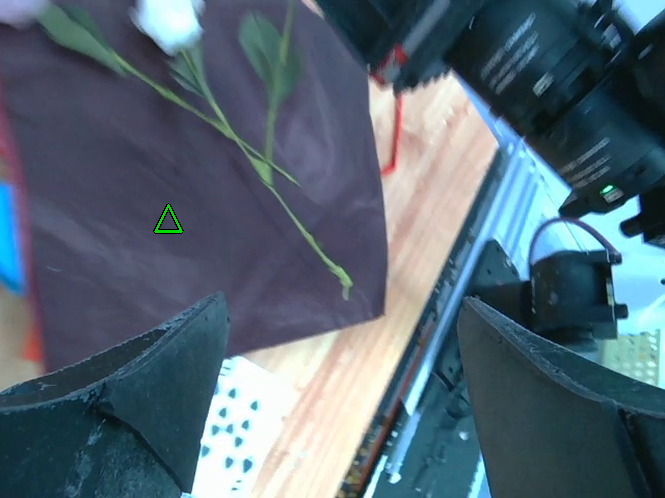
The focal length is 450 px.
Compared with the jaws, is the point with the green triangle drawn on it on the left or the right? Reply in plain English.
Horizontally, the point with the green triangle drawn on it is offset from the gripper to the left.
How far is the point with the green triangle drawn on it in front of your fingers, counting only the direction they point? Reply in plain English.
Measured along the approach axis, the fingertips are short of the point with the green triangle drawn on it by 11.4 centimeters.
